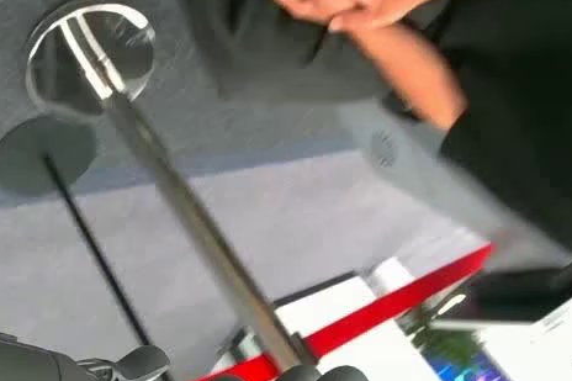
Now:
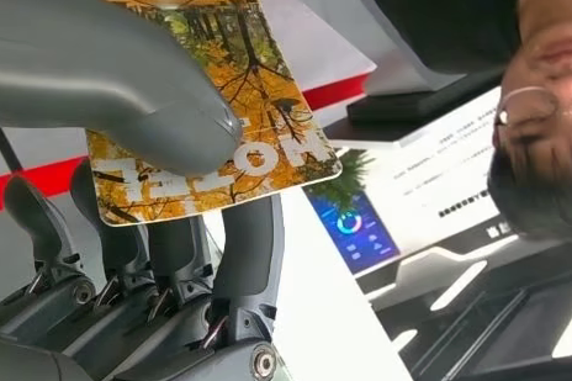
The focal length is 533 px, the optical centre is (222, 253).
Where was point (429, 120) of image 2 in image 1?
[567, 295]
